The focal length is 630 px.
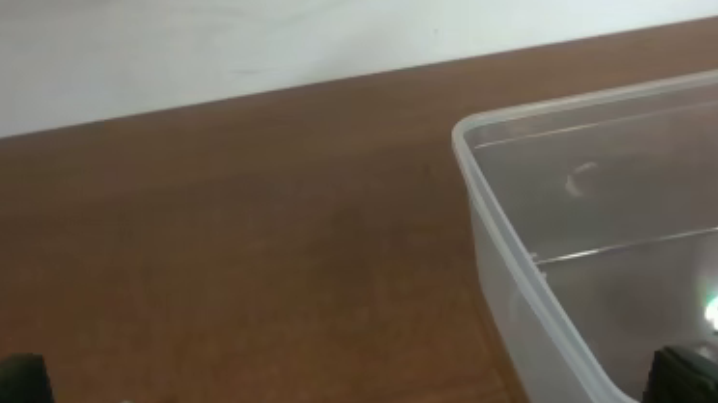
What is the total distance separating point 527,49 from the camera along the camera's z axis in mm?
631

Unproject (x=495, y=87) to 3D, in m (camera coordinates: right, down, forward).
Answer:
(0.123, -0.104, 0.564)

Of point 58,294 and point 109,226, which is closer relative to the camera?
point 58,294

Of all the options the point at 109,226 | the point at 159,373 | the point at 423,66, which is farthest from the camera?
the point at 423,66

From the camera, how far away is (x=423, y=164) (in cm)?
47.2

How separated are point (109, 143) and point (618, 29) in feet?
1.700

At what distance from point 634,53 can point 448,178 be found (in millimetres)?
270

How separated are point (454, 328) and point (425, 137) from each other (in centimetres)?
20.8

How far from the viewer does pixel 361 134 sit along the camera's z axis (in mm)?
527

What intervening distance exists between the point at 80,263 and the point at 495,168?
0.286 m

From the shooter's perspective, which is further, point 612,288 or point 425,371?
point 612,288

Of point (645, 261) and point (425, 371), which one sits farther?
point (645, 261)

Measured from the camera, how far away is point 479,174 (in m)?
0.265

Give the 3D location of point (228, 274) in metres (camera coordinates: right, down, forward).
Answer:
(-0.082, 0.045, 0.396)

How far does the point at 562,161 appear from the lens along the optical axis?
0.326 meters

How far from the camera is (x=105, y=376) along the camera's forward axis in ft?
1.113

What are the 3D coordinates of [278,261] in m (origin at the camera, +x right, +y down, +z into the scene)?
(-0.051, 0.037, 0.400)

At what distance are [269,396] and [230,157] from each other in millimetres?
254

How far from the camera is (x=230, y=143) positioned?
1.776ft

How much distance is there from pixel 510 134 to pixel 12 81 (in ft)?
1.643

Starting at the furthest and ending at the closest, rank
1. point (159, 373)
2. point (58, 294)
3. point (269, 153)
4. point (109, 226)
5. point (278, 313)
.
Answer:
point (269, 153) > point (109, 226) > point (58, 294) > point (278, 313) > point (159, 373)

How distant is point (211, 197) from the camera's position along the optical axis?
1.552 feet

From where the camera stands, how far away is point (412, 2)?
0.597 metres
